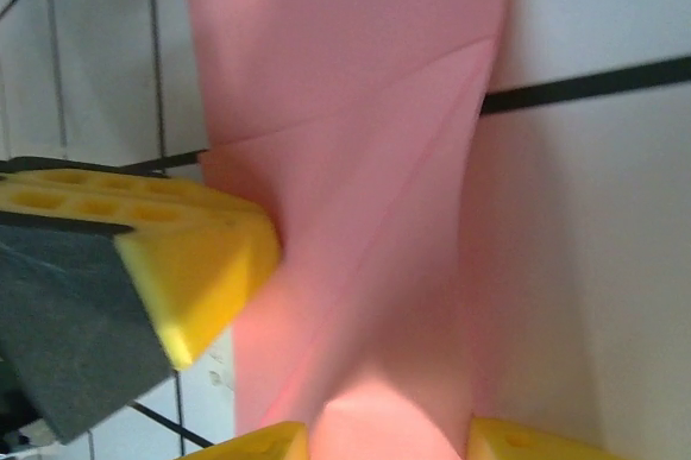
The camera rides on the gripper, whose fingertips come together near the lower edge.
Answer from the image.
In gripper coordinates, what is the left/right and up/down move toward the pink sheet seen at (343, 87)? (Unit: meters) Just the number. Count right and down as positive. [-0.01, -0.06]
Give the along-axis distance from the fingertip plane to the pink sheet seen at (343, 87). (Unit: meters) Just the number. 0.05
